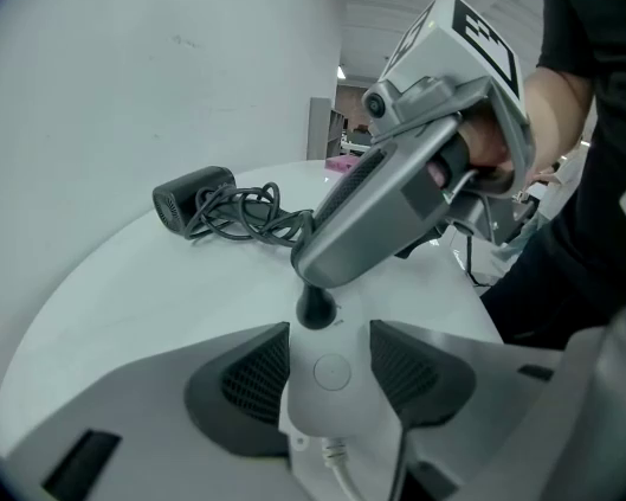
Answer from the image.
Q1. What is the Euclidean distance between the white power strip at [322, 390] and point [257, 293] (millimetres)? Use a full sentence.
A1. The 3D distance between the white power strip at [322, 390] and point [257, 293] comes to 103 millimeters.

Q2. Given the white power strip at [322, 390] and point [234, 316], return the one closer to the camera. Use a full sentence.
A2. When the white power strip at [322, 390] and point [234, 316] are compared by distance to the camera, the closer is the white power strip at [322, 390].

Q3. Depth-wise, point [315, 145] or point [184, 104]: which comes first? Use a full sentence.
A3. Of point [315, 145] and point [184, 104], the lower depth value goes to point [184, 104].

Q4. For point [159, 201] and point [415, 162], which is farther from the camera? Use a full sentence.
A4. When point [159, 201] and point [415, 162] are compared by camera distance, the farther is point [159, 201].

